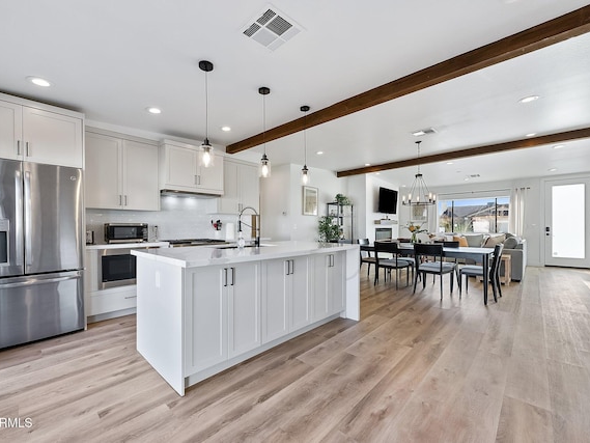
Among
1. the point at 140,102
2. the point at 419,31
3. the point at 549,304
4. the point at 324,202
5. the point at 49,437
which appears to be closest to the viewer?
the point at 49,437

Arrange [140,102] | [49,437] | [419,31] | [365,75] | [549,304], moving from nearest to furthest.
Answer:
[49,437] < [419,31] < [365,75] < [140,102] < [549,304]

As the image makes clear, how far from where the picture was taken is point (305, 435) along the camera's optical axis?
158 centimetres

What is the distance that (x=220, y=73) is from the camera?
259cm

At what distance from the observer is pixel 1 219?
2.59 meters

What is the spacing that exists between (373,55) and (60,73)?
2.81 metres

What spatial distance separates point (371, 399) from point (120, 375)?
1909mm

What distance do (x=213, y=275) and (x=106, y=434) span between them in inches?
41.6

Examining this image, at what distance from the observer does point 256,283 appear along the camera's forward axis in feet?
7.90

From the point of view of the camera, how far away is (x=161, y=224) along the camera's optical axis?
436 centimetres

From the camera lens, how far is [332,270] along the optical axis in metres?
3.25

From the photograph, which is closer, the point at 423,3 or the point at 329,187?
the point at 423,3

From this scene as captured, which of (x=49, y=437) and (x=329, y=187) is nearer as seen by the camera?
(x=49, y=437)

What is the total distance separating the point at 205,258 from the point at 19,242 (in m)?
2.19

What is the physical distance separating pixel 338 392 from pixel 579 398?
5.25ft

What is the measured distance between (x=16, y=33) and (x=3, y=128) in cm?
117

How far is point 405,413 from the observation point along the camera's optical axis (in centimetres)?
177

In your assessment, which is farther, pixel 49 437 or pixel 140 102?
pixel 140 102

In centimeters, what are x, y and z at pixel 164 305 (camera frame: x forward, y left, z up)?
(209, 99, -63)

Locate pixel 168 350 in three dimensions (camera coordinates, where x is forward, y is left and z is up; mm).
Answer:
(2056, 938, -951)

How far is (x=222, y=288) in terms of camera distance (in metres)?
2.16

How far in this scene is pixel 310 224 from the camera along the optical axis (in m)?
6.88

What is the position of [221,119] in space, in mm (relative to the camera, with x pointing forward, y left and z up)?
(3780, 1001, 1375)
